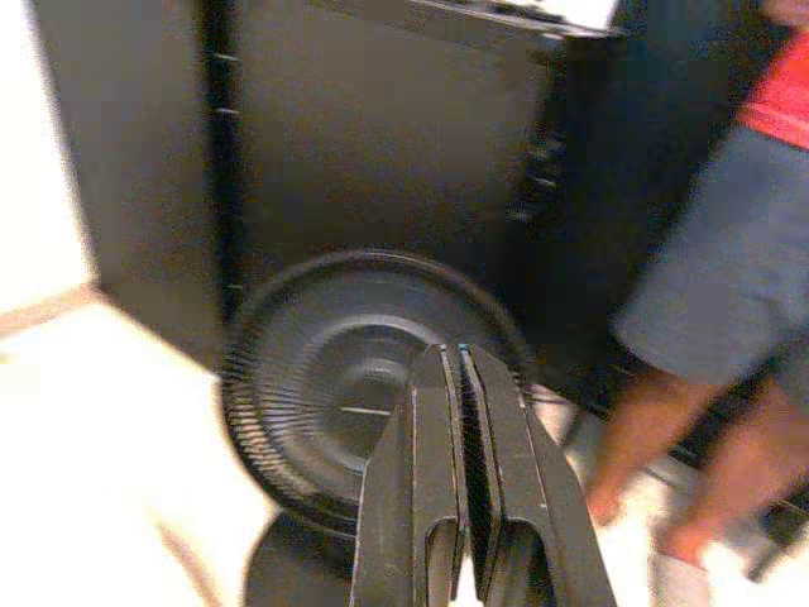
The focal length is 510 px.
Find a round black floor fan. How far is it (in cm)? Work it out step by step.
Position in the image: (326, 342)
Edges: (246, 465), (462, 275)
Span in the image = sqrt((462 - 246)^2 + (465 - 275)^2) = 288 px
True span ≈ 30.4 cm
Depth = focal length * true span / span in the image = 510 * 30.4 / 288 = 53.8 cm
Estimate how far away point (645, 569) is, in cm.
96.2
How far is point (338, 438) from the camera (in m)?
0.558
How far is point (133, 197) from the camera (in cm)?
94.7
